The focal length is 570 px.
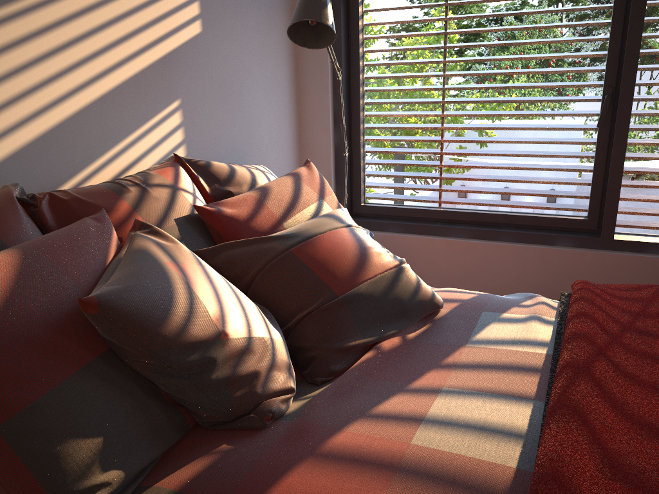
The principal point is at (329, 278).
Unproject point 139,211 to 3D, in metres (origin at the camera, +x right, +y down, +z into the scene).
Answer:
(-0.58, -0.20, 1.75)

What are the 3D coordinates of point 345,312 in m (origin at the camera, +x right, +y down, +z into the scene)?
(0.05, 0.10, 1.65)

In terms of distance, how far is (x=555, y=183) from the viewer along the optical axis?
3.03 metres

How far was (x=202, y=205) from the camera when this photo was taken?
6.66ft

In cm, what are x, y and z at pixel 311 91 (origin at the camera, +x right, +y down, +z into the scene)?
(-10, -107, 326)

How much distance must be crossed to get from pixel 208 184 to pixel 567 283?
6.37 ft

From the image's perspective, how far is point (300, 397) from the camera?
1491mm

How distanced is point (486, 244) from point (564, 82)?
899 mm

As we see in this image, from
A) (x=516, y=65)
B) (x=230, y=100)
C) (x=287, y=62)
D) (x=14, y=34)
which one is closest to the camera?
(x=14, y=34)

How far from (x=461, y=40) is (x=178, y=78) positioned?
5.03 ft

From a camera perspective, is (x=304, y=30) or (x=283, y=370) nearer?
(x=283, y=370)

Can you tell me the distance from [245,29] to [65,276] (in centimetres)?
190

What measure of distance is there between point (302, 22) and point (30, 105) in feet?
3.63

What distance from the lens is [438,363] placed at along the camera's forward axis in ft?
5.20

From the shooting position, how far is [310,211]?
84.5 inches

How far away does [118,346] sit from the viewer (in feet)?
4.03

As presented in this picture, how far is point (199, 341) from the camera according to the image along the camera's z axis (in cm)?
128

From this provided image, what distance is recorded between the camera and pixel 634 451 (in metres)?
1.09

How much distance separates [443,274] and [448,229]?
256mm

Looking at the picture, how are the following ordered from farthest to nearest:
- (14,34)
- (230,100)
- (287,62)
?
(287,62) → (230,100) → (14,34)

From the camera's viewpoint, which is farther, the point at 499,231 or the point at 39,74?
the point at 499,231

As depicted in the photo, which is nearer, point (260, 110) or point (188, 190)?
point (188, 190)

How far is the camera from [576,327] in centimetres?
153
